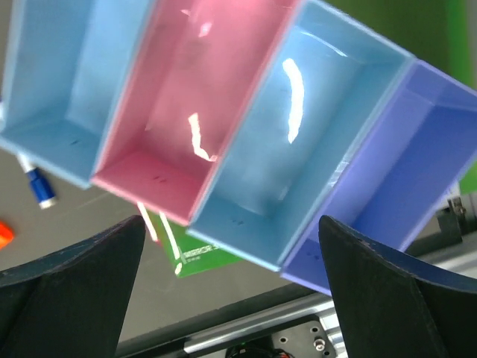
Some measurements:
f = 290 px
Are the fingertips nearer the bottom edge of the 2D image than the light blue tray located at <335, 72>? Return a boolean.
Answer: True.
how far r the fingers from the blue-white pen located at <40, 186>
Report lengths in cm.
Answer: Approximately 24.3 centimetres.
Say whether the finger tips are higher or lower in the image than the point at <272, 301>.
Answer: Higher.
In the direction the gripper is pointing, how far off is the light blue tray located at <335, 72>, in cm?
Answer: Approximately 14.2 centimetres.
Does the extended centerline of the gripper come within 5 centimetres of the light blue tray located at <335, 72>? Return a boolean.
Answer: False
